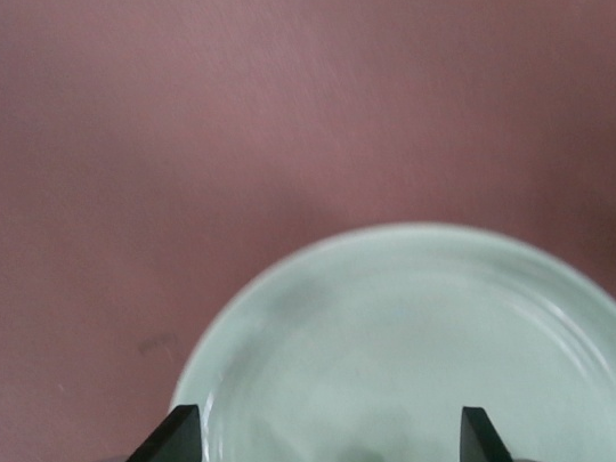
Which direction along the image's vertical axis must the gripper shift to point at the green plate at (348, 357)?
Up.
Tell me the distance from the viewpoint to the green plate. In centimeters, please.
18.6cm.
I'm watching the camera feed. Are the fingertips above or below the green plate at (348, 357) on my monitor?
Below.
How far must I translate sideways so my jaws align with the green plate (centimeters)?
0.6cm right.
